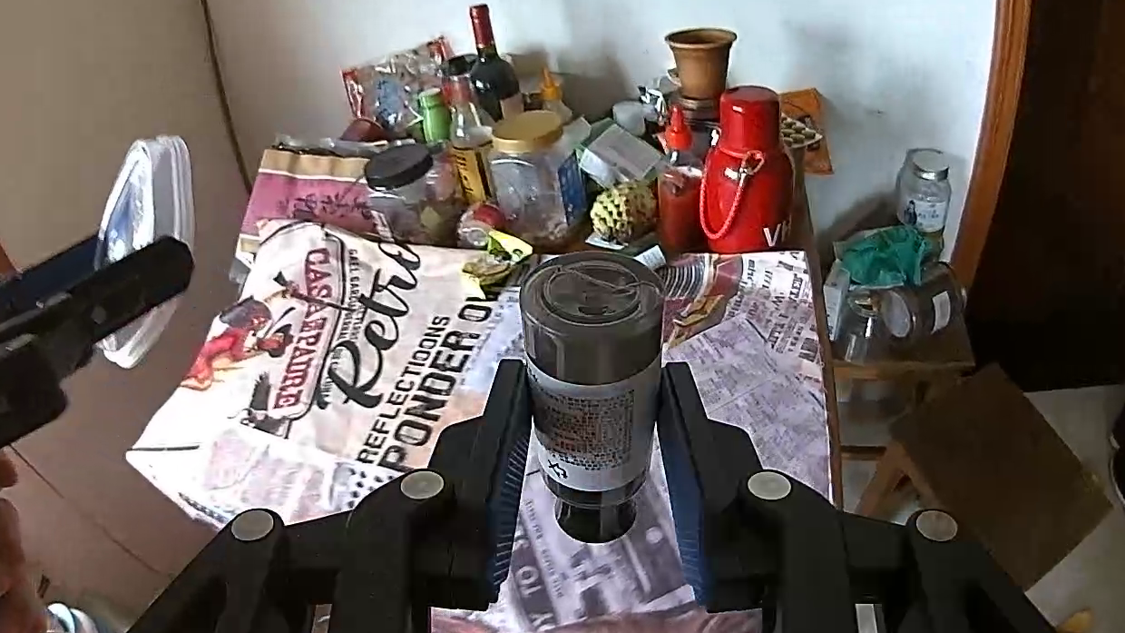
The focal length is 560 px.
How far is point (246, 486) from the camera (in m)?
0.449
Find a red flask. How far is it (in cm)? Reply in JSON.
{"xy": [746, 196], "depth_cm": 55.1}
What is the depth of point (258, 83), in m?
1.017
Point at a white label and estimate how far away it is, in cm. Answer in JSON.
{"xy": [594, 430], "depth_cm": 10.7}
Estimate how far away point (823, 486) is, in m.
0.383
